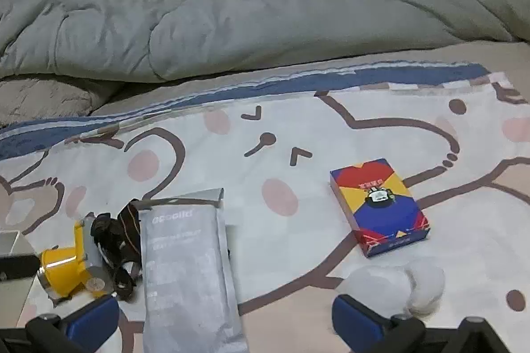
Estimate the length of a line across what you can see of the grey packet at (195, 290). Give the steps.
Actual size ≈ 6.5 cm
Edge pixels: (145, 298), (233, 284)
Apparent size = √((233 − 145)² + (298 − 284)²) = 89 px
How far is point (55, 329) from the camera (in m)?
0.08
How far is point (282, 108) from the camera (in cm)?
36.5
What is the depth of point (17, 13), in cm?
47.1
